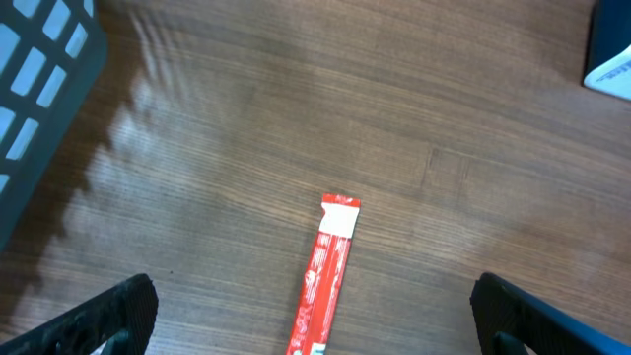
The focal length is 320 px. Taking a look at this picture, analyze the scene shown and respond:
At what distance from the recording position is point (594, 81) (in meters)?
0.31

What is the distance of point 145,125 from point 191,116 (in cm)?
3.6

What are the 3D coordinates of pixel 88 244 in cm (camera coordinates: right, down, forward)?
(-17.1, 4.9, 23.8)

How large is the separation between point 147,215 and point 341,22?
0.23 m

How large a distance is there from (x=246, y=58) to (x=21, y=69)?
14.9 centimetres

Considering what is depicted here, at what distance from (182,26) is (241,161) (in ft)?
0.41

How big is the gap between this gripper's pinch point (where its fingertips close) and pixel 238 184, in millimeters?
177

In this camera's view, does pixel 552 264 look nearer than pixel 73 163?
No

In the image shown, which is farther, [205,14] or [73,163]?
[205,14]

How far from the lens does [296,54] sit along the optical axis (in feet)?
0.92

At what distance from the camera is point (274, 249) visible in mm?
256

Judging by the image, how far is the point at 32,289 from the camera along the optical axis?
0.23m

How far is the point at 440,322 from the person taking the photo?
26.8 cm

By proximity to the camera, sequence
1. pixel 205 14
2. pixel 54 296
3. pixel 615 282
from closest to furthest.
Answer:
pixel 54 296, pixel 205 14, pixel 615 282

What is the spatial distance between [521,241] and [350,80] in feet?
0.69

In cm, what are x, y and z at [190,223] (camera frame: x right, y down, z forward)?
(-9.8, 3.5, 25.0)

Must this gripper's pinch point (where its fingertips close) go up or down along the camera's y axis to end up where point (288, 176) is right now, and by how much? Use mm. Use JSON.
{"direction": "up", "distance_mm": 36}

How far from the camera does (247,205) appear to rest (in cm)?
25.7

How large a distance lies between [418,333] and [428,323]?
0.038 feet

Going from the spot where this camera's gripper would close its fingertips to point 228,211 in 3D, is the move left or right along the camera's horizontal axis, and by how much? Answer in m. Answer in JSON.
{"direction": "left", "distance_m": 0.069}

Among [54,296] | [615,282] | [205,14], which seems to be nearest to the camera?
[54,296]

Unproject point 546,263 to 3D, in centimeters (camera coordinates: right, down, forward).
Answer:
(21.0, 7.8, 28.9)

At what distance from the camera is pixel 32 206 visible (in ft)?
0.77

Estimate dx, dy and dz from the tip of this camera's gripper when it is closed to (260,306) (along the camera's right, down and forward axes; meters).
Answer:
(-0.042, 0.066, 0.154)

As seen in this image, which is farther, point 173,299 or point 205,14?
point 205,14

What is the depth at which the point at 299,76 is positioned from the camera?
0.909ft

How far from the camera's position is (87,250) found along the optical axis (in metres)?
0.24
